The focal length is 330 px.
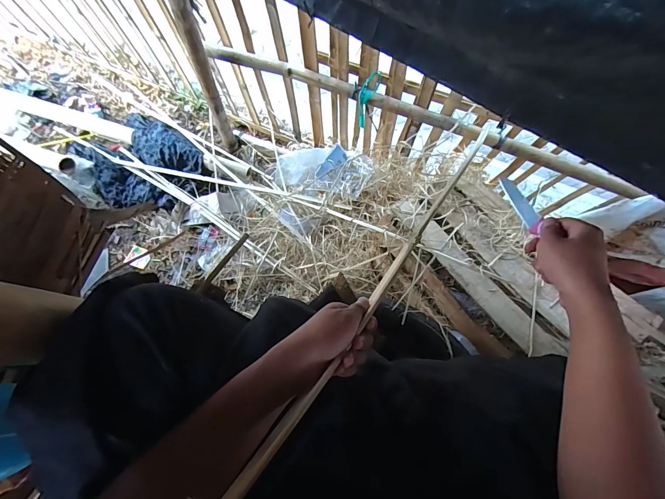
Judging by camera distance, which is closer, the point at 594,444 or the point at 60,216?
the point at 594,444

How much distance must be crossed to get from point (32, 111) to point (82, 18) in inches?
17.19

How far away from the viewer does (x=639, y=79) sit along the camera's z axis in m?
0.475

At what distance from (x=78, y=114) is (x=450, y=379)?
5.547ft

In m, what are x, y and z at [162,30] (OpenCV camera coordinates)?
(-0.574, -0.741, 1.122)

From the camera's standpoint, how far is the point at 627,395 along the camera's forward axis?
31.1 centimetres

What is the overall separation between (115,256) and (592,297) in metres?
1.355

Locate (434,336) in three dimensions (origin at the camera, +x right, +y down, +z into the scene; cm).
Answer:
(22.1, 18.8, 71.9)

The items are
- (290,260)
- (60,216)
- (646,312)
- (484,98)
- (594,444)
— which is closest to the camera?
(594,444)

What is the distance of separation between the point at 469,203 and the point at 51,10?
1759mm

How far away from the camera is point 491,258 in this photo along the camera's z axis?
2.782 ft

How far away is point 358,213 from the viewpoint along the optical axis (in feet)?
3.714

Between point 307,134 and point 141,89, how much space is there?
74.2 cm

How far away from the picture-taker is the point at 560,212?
1.281 metres

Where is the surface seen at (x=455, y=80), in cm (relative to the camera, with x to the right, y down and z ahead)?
(25.5, -34.9, 68.6)

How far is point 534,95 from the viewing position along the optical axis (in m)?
0.613

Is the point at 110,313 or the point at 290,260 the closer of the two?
the point at 110,313

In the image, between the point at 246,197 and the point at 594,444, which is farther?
the point at 246,197

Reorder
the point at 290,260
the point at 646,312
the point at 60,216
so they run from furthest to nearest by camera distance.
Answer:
the point at 290,260
the point at 646,312
the point at 60,216

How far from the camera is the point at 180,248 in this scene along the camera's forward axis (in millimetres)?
1212

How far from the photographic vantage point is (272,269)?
115.7 cm

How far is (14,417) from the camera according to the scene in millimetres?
306

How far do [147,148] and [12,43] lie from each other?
96.1cm
